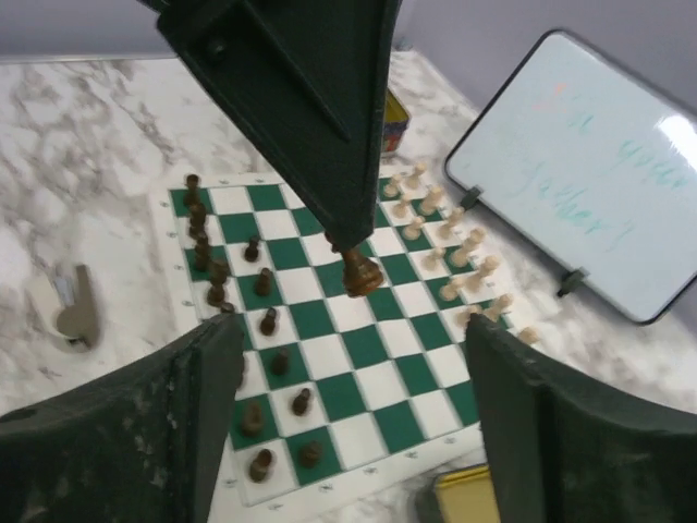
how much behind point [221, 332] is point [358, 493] 8.4 inches farther.
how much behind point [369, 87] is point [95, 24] 17.0 inches farther.
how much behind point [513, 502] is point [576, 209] 16.6 inches farther.
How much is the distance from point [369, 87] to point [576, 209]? Looks like 17.8 inches.
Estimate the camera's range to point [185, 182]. Maybe 18.8 inches.
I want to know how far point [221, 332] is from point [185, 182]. roughly 15.1 inches
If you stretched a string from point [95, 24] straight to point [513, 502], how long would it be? My estimate is 26.5 inches.
